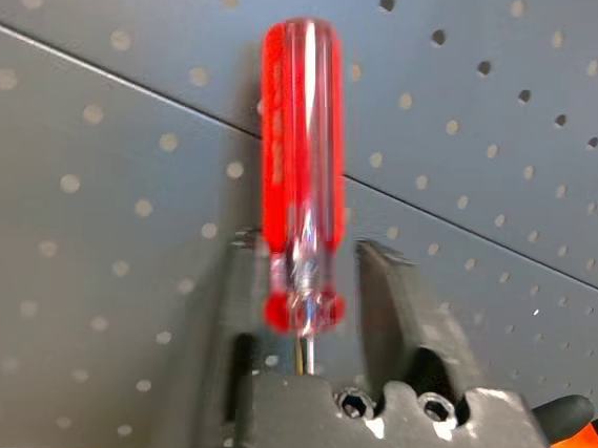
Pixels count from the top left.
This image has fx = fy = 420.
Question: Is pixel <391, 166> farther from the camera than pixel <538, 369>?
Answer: nope

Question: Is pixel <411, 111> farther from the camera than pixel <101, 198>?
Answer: yep

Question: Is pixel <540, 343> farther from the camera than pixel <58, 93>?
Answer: yep

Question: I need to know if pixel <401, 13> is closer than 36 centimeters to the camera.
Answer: yep

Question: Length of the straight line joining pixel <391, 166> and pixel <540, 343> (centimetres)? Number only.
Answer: 15.1

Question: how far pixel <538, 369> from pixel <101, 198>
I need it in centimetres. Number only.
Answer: 25.2

